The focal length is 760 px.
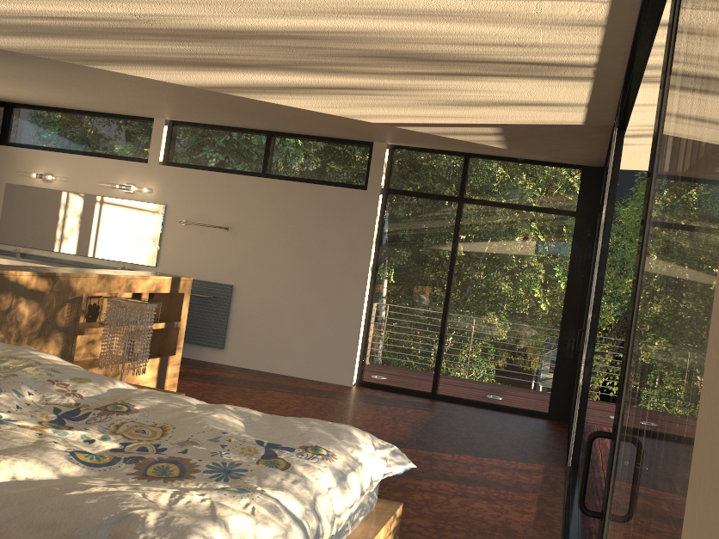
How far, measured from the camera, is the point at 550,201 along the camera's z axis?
23.9ft

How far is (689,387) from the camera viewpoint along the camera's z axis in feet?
2.23

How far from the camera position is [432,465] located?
4971mm

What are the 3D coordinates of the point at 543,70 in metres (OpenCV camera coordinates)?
(0.99, -1.08, 4.01)

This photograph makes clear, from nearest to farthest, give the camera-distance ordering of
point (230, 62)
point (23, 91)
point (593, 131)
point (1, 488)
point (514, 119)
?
1. point (1, 488)
2. point (230, 62)
3. point (514, 119)
4. point (593, 131)
5. point (23, 91)

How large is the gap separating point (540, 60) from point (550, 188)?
11.7ft

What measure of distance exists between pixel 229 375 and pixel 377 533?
480 cm

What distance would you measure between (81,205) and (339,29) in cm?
590

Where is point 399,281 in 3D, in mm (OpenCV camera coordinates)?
(407, 122, 7683)

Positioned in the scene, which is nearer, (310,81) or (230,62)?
(230,62)

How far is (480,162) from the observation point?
295 inches

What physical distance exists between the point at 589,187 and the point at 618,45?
12.2ft

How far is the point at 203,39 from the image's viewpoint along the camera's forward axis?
3.61m

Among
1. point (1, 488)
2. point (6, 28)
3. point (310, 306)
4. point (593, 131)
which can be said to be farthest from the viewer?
point (310, 306)

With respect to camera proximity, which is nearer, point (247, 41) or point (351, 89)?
point (247, 41)

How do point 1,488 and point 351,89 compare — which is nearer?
point 1,488

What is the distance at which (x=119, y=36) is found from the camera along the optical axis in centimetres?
359

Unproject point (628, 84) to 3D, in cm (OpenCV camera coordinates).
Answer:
(154, -106, 422)

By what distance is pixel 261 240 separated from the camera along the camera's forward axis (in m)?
7.99

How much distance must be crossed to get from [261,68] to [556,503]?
2987 millimetres

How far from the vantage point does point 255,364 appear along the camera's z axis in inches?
314

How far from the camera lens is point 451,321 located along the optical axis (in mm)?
7526

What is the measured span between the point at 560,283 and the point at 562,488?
2841 millimetres
